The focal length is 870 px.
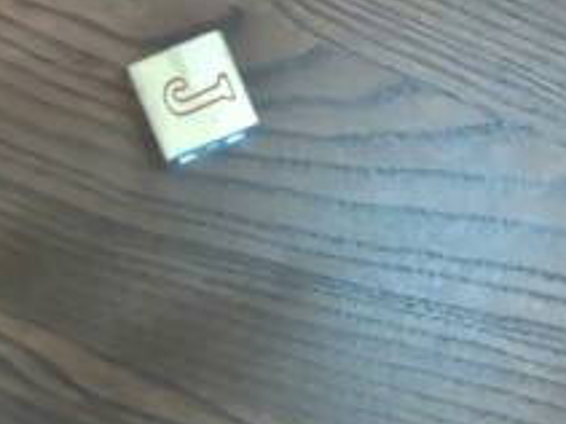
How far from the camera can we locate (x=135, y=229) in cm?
28.2

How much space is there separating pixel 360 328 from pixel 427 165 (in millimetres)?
58

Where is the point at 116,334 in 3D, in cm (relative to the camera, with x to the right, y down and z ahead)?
(-5.4, 3.9, 28.1)

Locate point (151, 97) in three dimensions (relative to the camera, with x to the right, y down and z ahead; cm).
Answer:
(-3.9, -3.3, 25.5)

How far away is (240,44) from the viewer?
0.287 metres

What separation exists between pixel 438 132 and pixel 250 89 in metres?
0.064

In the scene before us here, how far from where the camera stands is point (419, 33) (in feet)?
0.956

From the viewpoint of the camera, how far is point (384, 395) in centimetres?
28.6

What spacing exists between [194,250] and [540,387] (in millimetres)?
123

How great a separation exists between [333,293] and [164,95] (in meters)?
0.085

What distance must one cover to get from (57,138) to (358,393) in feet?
0.420

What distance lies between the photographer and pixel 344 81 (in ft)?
0.948

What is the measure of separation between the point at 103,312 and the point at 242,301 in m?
0.045

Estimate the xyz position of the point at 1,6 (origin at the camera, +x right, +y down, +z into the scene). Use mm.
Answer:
(-92, -67, 282)

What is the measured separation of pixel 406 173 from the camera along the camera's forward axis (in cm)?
28.9

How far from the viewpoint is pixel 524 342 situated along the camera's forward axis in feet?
0.951

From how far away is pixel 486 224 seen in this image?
0.290 meters

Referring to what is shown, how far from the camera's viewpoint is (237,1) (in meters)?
0.287
